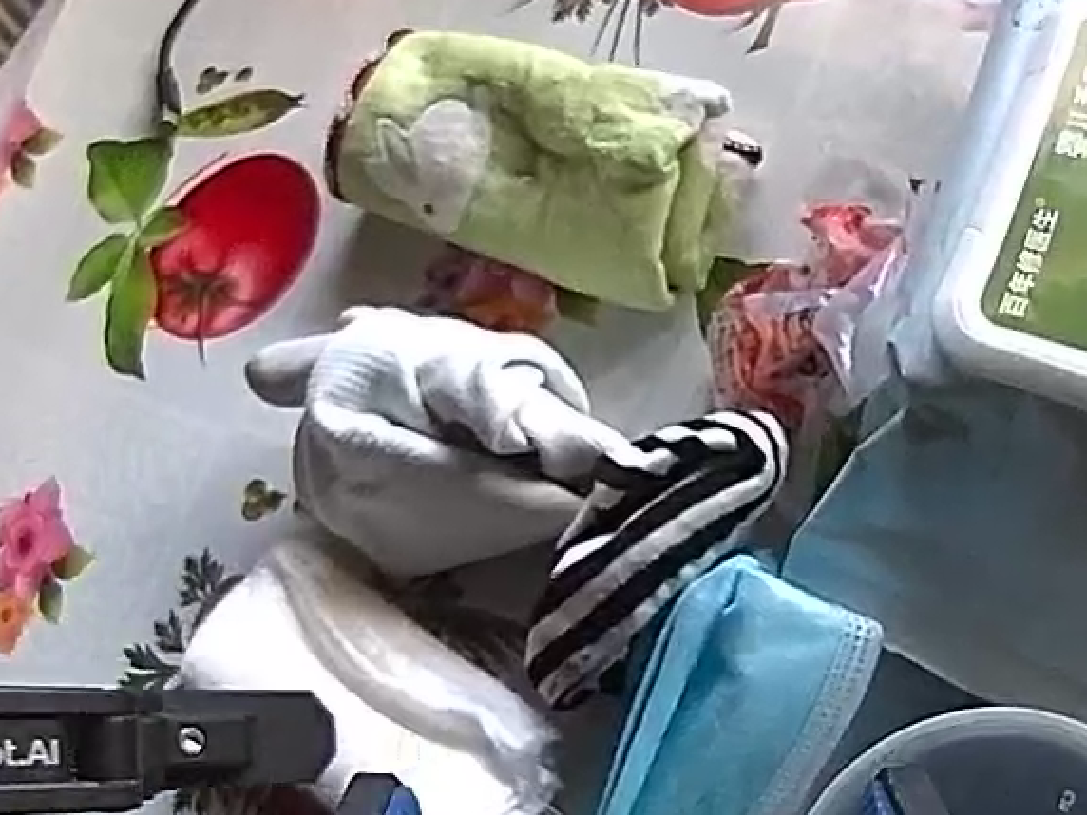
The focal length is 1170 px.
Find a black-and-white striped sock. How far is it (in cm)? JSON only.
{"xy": [669, 506], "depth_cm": 22.4}
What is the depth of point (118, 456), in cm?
33.8
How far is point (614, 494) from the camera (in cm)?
23.3
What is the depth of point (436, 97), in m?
0.30
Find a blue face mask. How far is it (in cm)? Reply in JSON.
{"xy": [753, 679], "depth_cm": 20.5}
